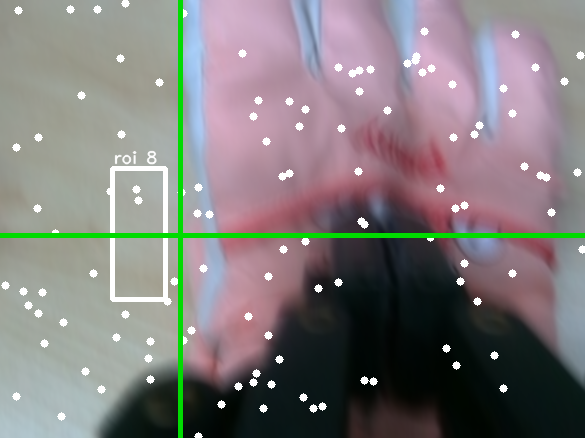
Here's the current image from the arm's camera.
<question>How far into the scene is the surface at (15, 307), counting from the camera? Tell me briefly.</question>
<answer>0.144 m from the camera.</answer>
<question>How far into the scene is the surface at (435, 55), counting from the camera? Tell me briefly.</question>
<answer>Roughly 0.114 m from the viewpoint.</answer>
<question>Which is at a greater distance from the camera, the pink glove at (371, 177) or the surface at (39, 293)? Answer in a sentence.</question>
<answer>I'd go with the surface at (39, 293).</answer>
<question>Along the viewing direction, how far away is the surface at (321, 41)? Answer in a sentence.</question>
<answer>The camera is 0.110 m from the surface at (321, 41).</answer>
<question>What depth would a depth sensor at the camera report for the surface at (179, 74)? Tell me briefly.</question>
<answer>0.176 m, roughly.</answer>
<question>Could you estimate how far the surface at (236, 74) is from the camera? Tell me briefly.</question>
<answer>Estimated at 0.100 m.</answer>
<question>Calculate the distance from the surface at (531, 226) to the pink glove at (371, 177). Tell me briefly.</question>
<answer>About 0.037 m.</answer>
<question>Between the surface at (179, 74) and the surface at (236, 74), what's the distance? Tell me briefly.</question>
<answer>Around 0.086 m.</answer>
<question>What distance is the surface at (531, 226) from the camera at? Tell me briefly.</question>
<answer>Roughly 0.092 m from the viewpoint.</answer>
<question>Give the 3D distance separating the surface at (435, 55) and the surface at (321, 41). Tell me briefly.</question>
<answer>roughly 0.031 m</answer>
